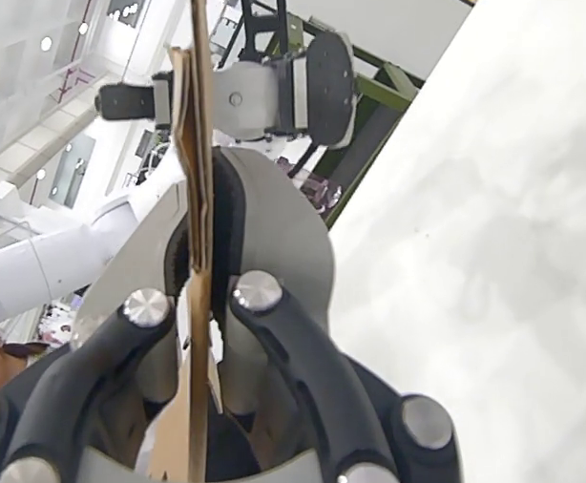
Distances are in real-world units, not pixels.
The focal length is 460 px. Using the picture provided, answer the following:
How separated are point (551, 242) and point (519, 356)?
84 mm

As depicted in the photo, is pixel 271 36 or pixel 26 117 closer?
pixel 271 36

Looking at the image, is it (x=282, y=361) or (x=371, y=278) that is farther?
(x=371, y=278)

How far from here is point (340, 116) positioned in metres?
0.22

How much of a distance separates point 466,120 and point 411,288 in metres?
0.19

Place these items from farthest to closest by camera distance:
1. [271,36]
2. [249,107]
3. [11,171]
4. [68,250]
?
[11,171] → [68,250] → [271,36] → [249,107]

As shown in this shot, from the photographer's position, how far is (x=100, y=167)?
608.6 cm

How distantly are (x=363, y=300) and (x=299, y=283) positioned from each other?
0.50m

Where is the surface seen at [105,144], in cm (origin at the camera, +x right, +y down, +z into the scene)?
(-267.6, -137.1, 604.6)

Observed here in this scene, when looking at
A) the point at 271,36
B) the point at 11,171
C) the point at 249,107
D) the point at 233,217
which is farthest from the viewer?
the point at 11,171

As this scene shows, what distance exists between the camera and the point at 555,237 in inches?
13.96

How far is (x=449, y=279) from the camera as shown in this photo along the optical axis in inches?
17.62

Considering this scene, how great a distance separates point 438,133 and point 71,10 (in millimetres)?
7292

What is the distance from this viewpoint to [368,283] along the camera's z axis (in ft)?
1.91

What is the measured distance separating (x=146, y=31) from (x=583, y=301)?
23.727 ft

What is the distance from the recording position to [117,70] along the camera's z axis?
659.6cm

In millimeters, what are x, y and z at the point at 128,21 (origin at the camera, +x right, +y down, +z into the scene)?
(-2528, -3387, 6324)

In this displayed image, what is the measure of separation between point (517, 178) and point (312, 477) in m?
0.40

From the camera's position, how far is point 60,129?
6.17 meters

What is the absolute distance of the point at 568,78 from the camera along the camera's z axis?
0.38 meters

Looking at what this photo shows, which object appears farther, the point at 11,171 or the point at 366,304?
the point at 11,171

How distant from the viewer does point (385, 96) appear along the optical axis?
91.8 centimetres

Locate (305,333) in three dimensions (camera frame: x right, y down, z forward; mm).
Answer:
(2, 15, 81)
